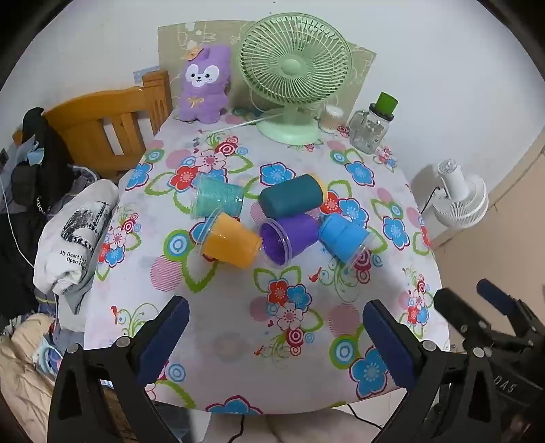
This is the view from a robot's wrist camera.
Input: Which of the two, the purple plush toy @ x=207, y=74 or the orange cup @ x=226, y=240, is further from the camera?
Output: purple plush toy
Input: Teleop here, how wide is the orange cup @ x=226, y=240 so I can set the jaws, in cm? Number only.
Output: 8.1
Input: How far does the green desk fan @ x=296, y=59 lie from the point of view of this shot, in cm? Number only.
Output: 26.4
